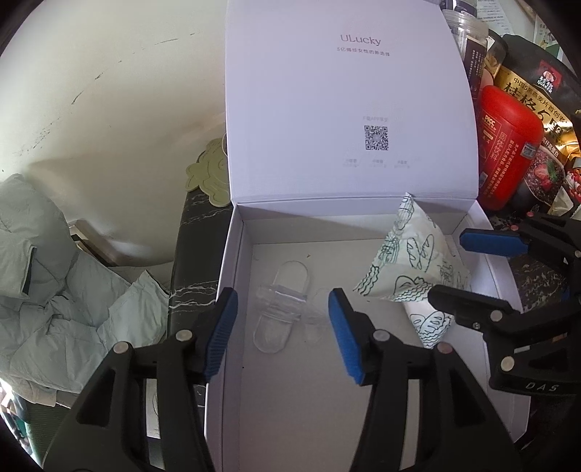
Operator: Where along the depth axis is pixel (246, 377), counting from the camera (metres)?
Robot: about 0.139 m
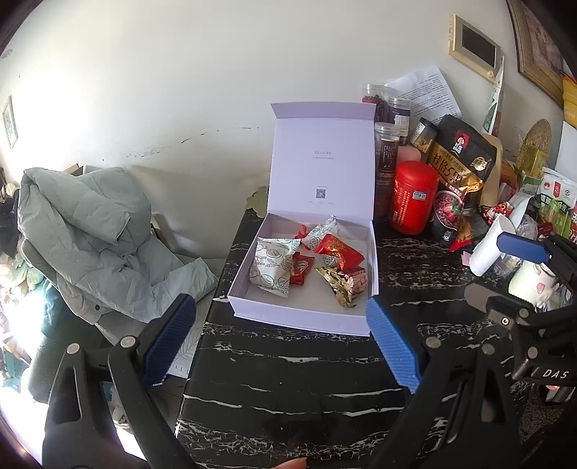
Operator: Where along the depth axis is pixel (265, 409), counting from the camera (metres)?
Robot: about 0.228 m
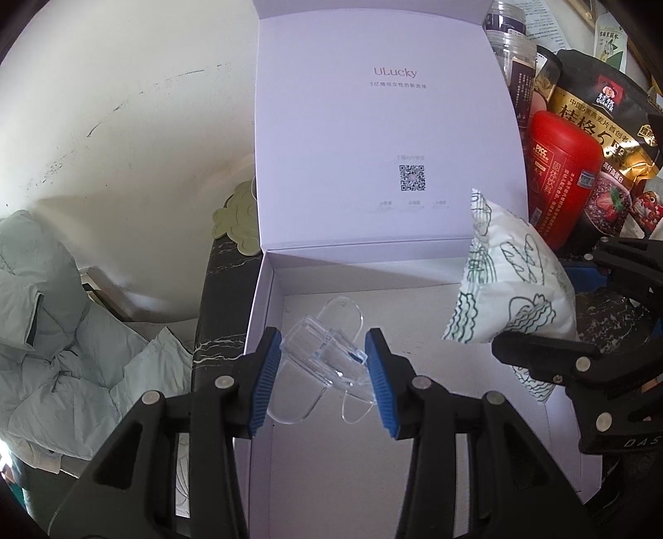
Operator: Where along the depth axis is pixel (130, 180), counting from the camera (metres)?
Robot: about 0.321 m
